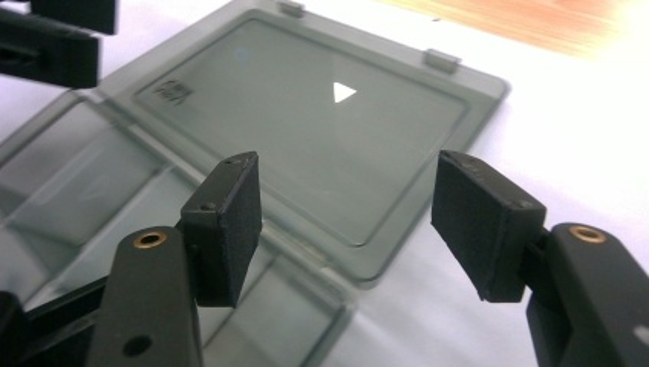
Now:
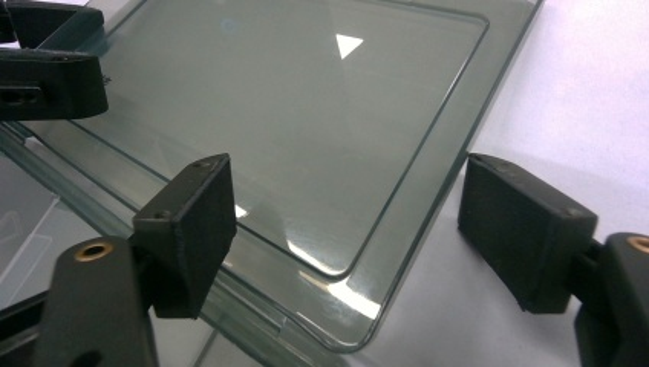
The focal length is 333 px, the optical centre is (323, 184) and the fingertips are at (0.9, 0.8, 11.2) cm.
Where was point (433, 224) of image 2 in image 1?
[416, 228]
